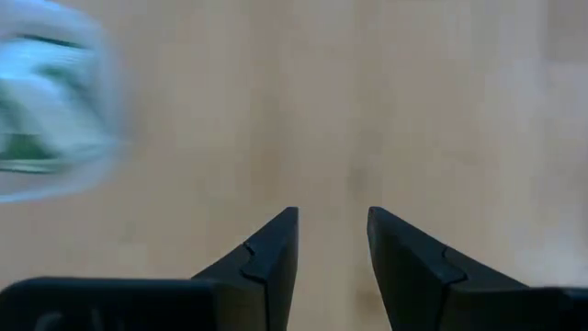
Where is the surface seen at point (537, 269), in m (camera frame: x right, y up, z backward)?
(0.186, -0.078, -0.227)

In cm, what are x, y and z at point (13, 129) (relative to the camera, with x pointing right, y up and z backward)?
(-15.7, 2.2, -16.4)

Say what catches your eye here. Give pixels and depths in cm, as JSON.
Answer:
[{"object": "white-packet bin", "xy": [46, 102], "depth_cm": 16.4}]

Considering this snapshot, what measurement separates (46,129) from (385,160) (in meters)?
0.209

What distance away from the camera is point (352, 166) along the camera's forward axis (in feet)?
0.675

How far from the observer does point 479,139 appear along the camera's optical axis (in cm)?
21.3

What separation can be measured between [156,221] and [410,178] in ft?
0.576

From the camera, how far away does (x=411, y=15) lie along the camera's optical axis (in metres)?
0.200

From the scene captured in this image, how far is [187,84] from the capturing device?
19.0 centimetres

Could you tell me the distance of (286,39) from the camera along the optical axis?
19.4 centimetres

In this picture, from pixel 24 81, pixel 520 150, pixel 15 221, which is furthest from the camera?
pixel 520 150

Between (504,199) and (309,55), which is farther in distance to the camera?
(504,199)

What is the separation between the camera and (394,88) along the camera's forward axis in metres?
0.203

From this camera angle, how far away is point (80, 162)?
7.10 inches

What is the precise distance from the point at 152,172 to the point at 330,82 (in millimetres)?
131

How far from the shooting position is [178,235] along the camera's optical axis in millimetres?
198

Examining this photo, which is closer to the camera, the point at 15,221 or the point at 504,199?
the point at 15,221

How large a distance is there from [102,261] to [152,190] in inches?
2.28
